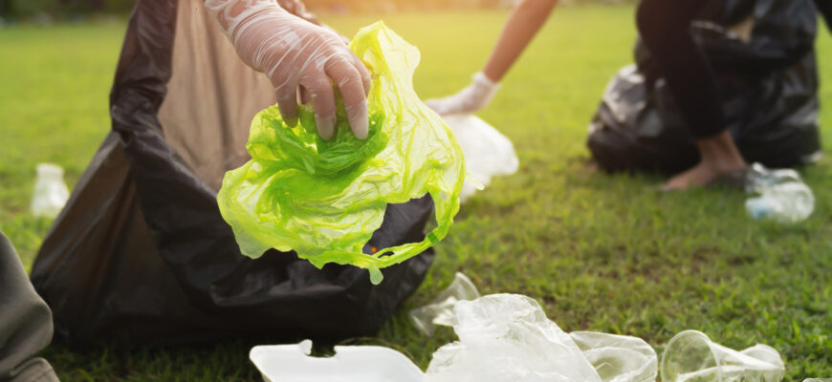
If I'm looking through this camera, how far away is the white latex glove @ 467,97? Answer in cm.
223.7 cm or so.
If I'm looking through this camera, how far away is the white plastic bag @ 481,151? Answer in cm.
232.9 cm or so.
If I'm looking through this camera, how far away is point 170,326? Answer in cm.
172.3 cm or so.
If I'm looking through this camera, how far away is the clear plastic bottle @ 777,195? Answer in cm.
226.8 cm or so.
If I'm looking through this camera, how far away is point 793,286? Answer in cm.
190.7 cm or so.
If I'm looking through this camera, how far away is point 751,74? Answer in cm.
253.0 cm or so.
